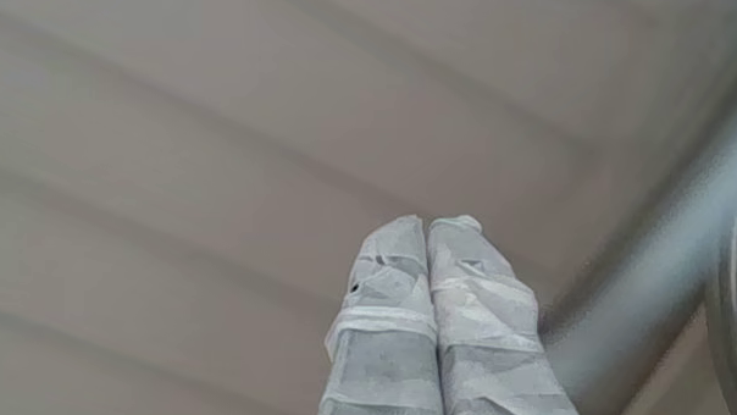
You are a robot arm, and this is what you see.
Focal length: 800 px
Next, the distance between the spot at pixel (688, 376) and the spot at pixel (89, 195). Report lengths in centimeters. 35.8 centimeters
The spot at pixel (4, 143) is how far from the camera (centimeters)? 40.7 centimeters
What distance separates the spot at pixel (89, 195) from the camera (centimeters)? 42.3 centimeters
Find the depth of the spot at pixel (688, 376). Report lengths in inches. 18.4 inches
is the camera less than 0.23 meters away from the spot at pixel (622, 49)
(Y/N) N
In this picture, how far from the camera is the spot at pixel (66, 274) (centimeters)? 43.5 centimeters
